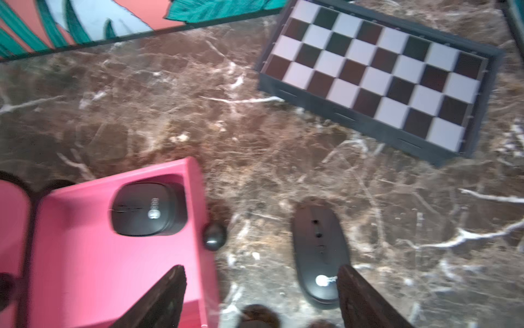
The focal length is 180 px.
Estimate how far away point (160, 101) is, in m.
0.28
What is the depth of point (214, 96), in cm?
26.8
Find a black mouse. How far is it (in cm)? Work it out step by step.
Pixel: (319, 240)
Edge pixels: (294, 259), (349, 253)
Span in the image = √((349 - 294)² + (259 - 253)²) = 55 px
True span ≈ 5.6 cm
Distance from the camera = focal length · true span / span in the image = 180 · 5.6 / 55 = 18.3 cm
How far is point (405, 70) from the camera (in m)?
0.21
